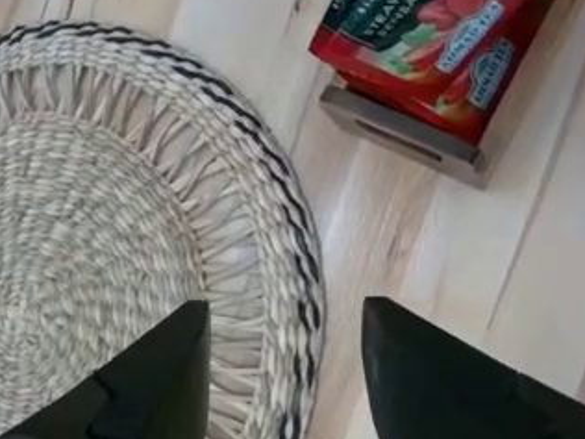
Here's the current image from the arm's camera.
point <313, 12> distance from lens (millimeters): 322
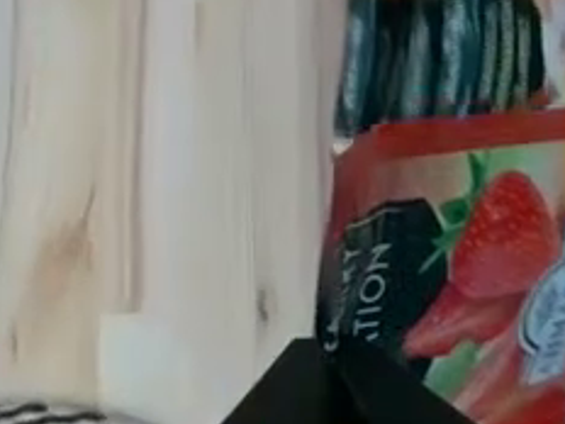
point <395, 408> distance from lens (millimeters): 81
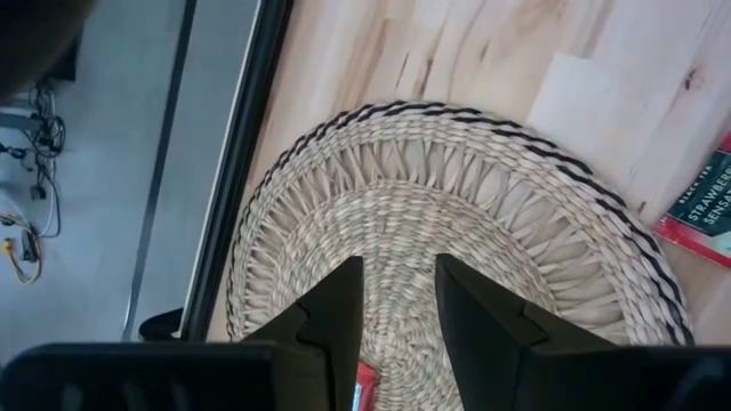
point <243, 191> distance from lens (millimeters): 360
